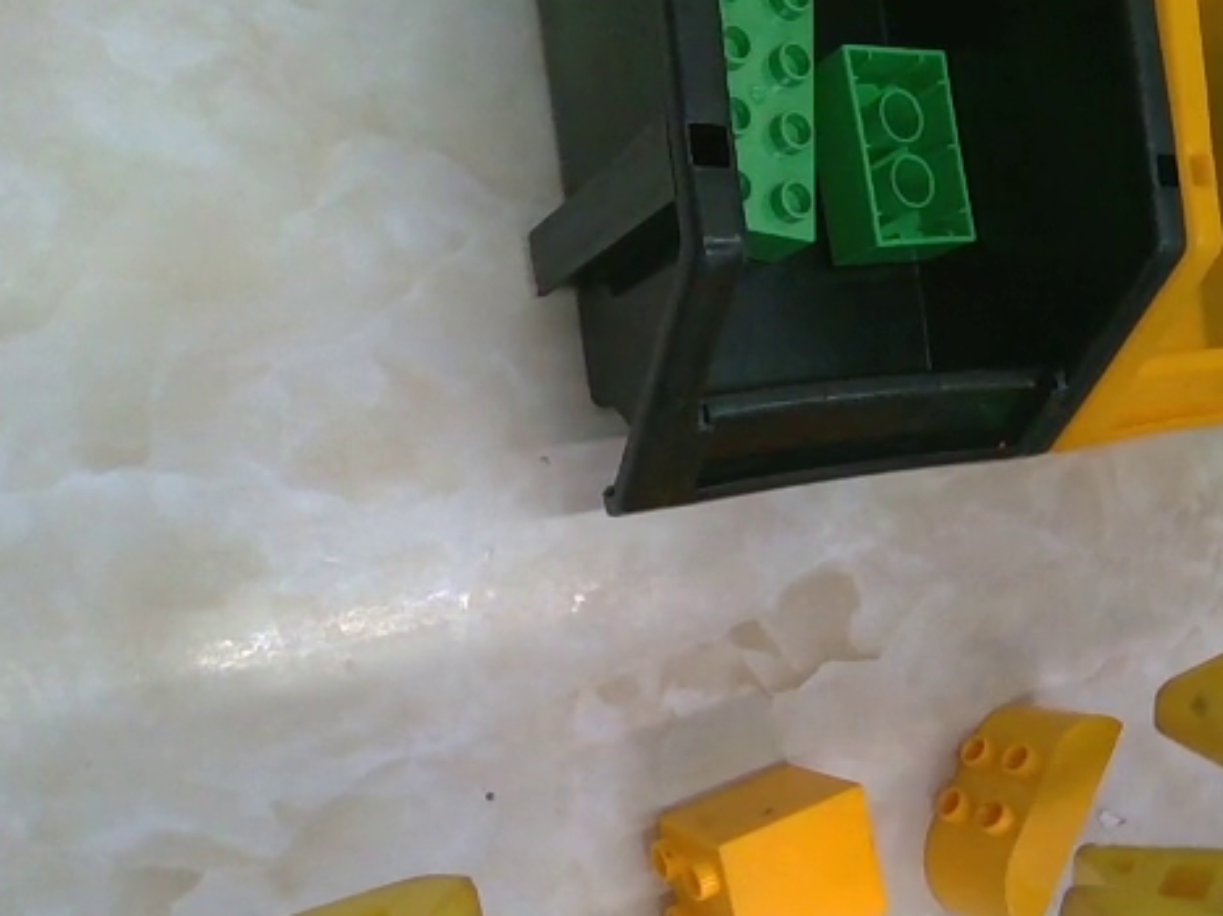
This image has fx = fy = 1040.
Q1. To bring the green brick at x=893, y=174 to the middle of the view, should the image content be dragged left or right?
(1) right (2) left
A1. (2) left

Q2. Rotate this image 180 degrees: would the green brick at x=893, y=174 then appear higher than the yellow brick at x=765, y=862?
(1) no (2) yes
A2. (1) no

